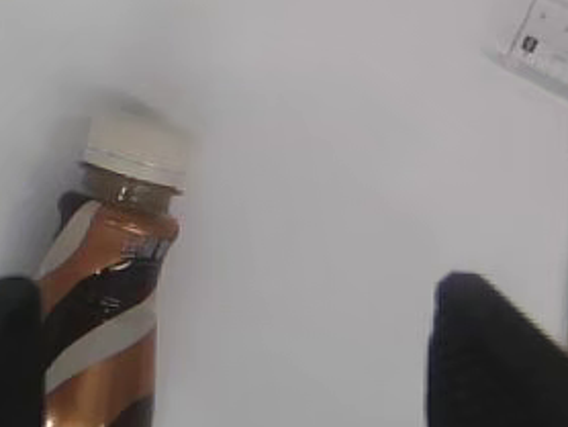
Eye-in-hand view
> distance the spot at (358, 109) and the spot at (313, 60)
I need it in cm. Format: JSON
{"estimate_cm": 2.4}
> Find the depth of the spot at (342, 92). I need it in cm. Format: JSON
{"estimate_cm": 34.4}
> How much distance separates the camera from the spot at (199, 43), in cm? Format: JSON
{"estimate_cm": 32.8}
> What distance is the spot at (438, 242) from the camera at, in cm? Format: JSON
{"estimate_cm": 36.5}
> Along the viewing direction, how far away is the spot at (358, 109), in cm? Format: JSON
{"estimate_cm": 34.7}
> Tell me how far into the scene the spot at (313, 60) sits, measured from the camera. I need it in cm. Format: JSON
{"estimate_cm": 34.0}
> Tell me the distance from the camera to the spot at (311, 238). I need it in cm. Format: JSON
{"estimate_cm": 35.2}
